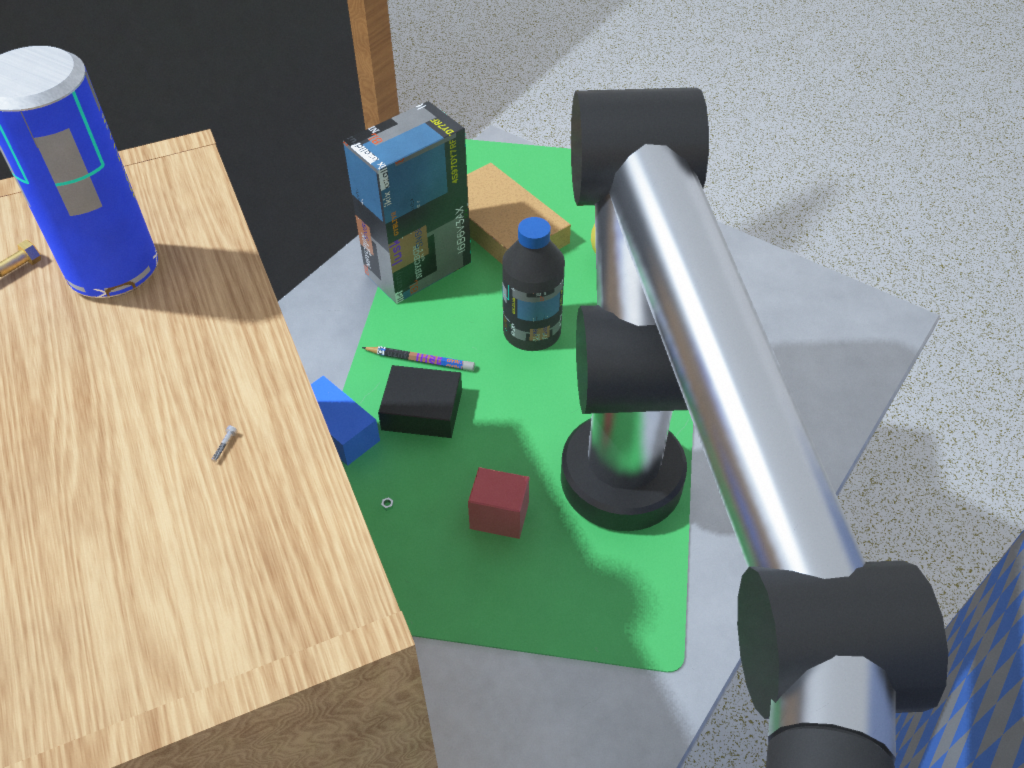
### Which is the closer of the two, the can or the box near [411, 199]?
The can.

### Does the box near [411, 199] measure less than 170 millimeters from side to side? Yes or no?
Yes.

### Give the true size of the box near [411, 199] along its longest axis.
About 186 millimeters.

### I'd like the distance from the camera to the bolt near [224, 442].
About 482 millimeters.

